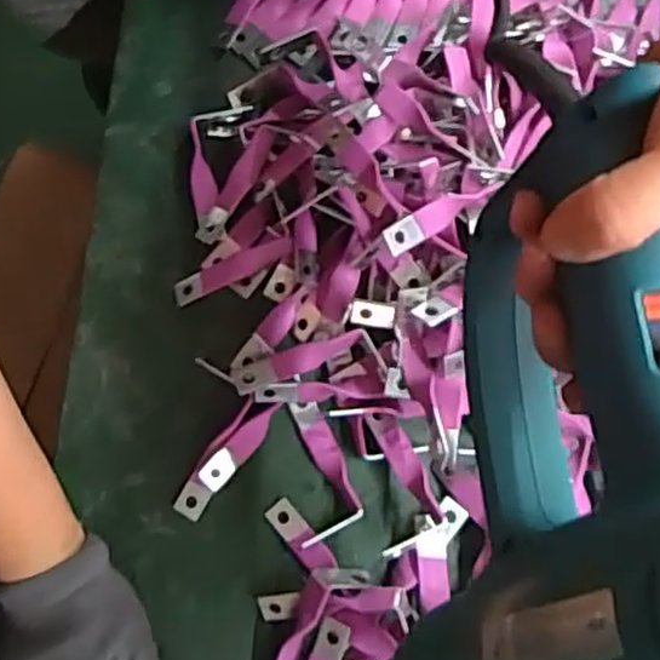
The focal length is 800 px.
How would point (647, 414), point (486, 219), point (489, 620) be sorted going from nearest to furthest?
point (647, 414), point (489, 620), point (486, 219)

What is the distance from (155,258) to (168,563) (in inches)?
6.91

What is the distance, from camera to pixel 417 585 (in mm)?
453

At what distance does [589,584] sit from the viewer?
23.0 centimetres

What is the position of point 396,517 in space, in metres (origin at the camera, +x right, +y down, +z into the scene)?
(0.036, 0.105, 0.474)

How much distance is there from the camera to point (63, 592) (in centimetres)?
38.8

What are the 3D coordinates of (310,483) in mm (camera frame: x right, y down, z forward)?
(-13, 88, 472)

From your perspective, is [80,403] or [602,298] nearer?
[602,298]

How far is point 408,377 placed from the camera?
44.1cm

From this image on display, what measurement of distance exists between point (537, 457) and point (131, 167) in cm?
30.4

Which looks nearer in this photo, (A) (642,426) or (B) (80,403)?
(A) (642,426)

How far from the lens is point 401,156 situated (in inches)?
18.52

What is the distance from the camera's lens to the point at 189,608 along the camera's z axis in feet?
1.474

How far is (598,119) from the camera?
0.252 meters

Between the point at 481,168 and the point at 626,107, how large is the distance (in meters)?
0.210

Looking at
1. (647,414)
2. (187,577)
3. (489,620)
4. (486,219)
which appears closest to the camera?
(647,414)

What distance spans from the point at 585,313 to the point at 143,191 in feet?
1.014

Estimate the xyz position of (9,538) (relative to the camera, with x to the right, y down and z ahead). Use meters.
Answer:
(-0.154, 0.100, 0.378)

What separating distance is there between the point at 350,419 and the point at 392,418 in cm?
2.4

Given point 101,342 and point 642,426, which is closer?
point 642,426

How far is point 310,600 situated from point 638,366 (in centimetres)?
25.4

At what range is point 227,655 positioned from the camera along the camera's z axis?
45.0 cm

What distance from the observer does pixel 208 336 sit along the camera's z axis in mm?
473
